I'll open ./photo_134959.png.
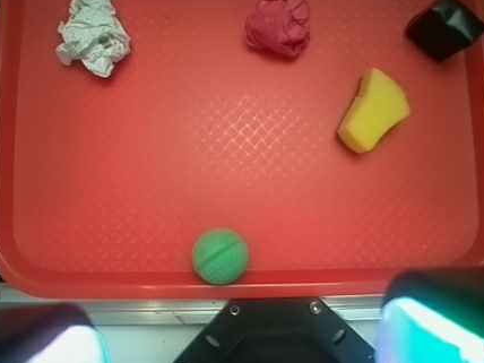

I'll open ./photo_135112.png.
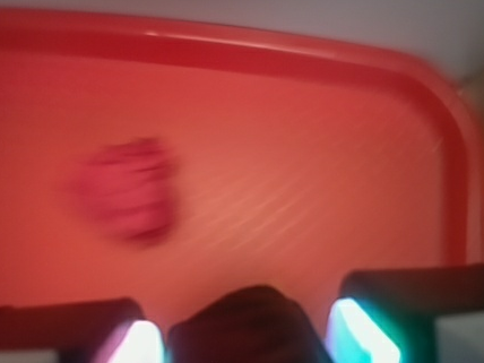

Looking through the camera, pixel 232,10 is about 18 cm away.
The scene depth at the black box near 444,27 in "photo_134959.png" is 27 cm.
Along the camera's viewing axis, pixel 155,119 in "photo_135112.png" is 19 cm out.
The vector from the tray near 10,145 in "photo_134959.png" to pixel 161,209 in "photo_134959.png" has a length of 13 cm.
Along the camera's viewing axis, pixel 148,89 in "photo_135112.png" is 19 cm out.
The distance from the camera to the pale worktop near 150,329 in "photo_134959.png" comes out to 28 cm.
